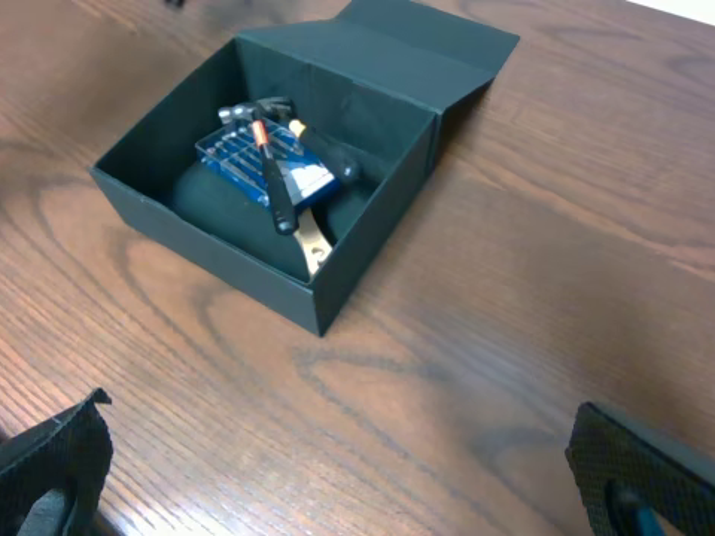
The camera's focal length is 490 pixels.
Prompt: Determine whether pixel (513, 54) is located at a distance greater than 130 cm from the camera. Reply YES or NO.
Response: NO

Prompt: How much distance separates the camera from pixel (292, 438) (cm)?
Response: 32.9

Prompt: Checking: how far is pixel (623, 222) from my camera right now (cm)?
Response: 42.3

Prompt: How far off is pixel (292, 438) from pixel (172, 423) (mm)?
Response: 86

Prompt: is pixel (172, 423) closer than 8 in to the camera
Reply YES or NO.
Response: NO

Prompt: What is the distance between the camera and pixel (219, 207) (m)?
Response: 0.421

